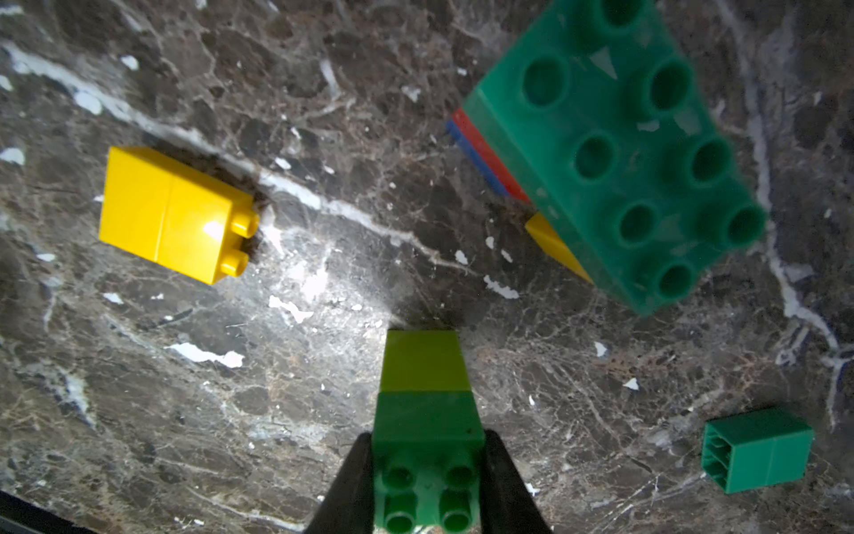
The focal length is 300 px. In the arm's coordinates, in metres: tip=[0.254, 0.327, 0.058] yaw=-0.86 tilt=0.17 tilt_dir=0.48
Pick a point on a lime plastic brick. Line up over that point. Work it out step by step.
Lime plastic brick: pixel (423, 363)
Where the gripper would land: (424, 445)
Offset right in the picture ≈ 0.000 m
Offset up in the picture ≈ 0.013 m
Picture right, in the arm's axes = (cos(yaw), sin(yaw)) = (cos(-0.86), sin(-0.86)) = (0.652, -0.758)
Picture up, in the arm's axes = (-sin(yaw), cos(yaw)) = (0.758, 0.652)
Move = offset right × picture right + offset up × picture up = 0.000 × (0.652, -0.758) + 0.013 × (0.758, 0.652) = (0.010, 0.008) m
New position = tip + move = (0.254, 0.327) + (0.010, 0.008) = (0.264, 0.335) m
Length of the move = √(0.010² + 0.008²) = 0.013 m
Lined up to begin with (within 0.02 m)? 0.013 < 0.02, so yes
